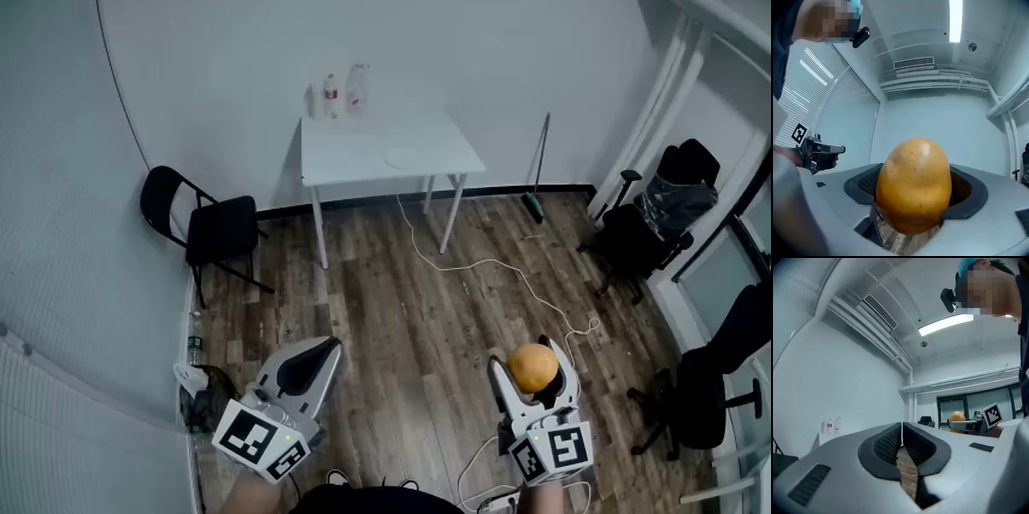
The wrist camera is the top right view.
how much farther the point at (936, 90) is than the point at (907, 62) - 1.8ft
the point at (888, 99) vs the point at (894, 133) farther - the point at (888, 99)
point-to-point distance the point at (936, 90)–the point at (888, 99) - 5.0ft
